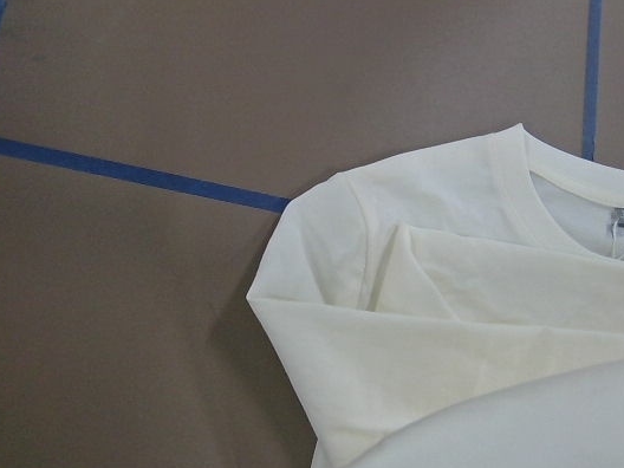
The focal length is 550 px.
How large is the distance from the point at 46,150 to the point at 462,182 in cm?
25.7

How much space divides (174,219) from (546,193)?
0.242 m

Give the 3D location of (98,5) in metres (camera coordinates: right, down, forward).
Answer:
(-0.135, -0.145, 0.348)

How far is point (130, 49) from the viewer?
0.345 meters

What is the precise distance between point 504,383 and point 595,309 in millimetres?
80

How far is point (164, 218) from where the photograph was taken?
1.077 ft

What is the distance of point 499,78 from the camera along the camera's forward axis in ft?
1.260

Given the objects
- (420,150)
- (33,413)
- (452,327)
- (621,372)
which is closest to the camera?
(621,372)

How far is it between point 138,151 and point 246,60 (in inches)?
3.59

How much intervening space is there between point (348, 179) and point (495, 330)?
131 millimetres

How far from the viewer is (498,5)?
1.300 feet

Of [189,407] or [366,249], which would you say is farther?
[366,249]

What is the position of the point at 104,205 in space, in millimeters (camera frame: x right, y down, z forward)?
(-122, -17, 324)

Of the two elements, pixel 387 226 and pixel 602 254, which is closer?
pixel 387 226

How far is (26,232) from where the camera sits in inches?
12.35

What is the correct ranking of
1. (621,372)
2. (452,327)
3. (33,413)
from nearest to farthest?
(621,372) → (33,413) → (452,327)

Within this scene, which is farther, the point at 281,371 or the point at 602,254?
the point at 602,254

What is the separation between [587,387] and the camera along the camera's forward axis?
24.8 cm

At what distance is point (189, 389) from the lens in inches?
12.26

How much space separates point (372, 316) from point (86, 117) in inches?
8.25

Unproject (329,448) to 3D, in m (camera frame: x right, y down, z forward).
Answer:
(0.010, 0.120, 0.307)

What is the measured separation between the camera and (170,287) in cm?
32.1

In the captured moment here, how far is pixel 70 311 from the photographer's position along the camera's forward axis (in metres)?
0.309
